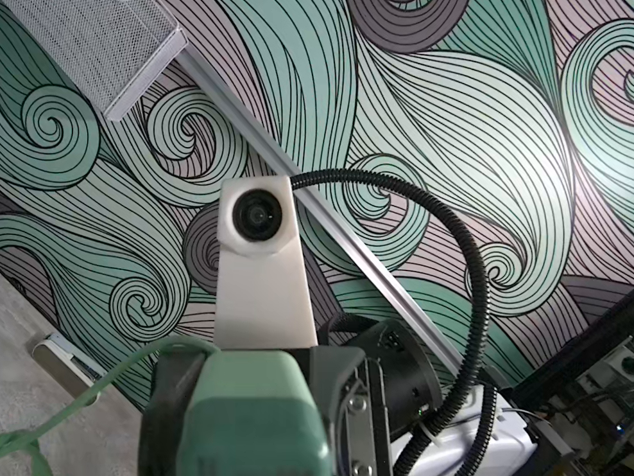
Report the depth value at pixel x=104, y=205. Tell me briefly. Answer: Depth: 0.650 m.
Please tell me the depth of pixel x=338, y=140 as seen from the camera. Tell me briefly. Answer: 0.672 m.
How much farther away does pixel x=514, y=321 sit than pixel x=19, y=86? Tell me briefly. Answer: by 0.149 m
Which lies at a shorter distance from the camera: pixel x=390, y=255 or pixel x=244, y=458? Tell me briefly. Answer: Closer: pixel x=244, y=458
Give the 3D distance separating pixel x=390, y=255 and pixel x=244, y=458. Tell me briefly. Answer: It comes to 0.650 m.
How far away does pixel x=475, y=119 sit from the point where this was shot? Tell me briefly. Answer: Close to 0.688 m.
